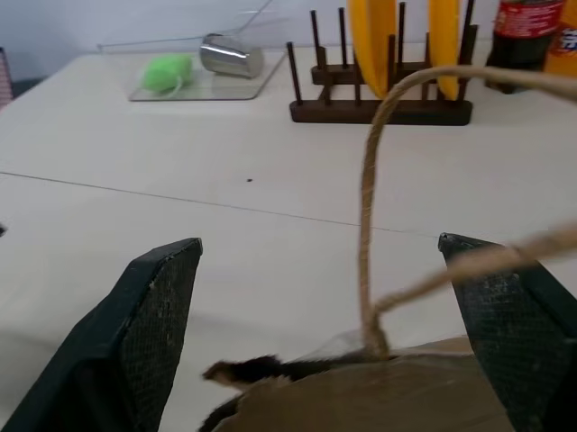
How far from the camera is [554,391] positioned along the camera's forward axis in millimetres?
62

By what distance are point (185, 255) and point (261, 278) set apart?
0.212 meters

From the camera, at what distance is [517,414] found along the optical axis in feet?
0.234

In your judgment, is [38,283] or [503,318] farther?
[38,283]

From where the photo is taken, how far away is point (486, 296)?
0.266 feet

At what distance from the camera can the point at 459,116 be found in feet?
1.253

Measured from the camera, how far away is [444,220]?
0.304 m

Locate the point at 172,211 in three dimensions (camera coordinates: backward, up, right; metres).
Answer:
(-0.376, 0.007, -0.119)

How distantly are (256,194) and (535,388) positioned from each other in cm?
31.9

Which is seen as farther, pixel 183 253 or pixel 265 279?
pixel 265 279

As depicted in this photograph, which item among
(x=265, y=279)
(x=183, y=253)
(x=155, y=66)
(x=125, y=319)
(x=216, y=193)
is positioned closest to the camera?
(x=125, y=319)

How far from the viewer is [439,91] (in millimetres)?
401

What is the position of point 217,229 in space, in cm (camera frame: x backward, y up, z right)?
(-34.6, -1.1, -6.5)

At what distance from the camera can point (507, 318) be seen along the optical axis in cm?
7.4

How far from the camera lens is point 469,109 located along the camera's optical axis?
0.377 metres

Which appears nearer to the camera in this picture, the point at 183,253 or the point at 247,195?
the point at 183,253

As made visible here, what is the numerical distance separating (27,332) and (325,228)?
273mm

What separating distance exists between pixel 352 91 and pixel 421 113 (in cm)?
11.4

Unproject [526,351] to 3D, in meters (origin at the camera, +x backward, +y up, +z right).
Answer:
(-0.068, -0.026, 0.047)

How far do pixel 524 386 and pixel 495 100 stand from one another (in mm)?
428

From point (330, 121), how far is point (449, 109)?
0.133 metres

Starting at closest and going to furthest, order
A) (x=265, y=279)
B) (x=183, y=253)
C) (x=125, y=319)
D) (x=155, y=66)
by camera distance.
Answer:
(x=125, y=319) → (x=183, y=253) → (x=265, y=279) → (x=155, y=66)

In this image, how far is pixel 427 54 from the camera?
367 mm
